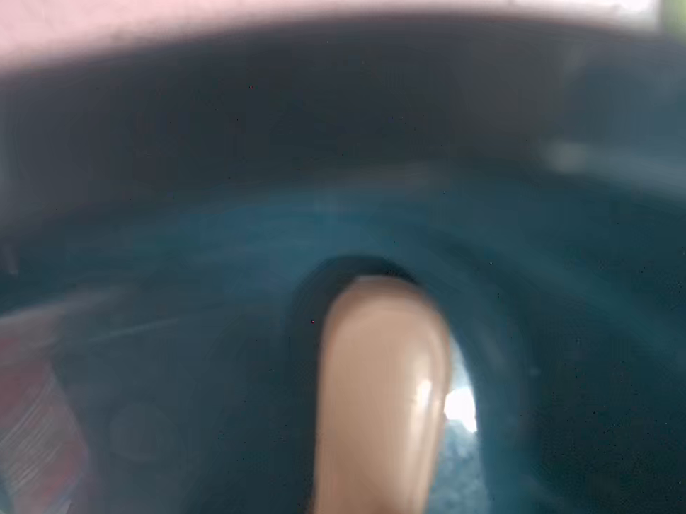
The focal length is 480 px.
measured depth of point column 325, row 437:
81 millimeters
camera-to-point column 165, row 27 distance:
76 millimeters
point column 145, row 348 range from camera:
77 millimeters
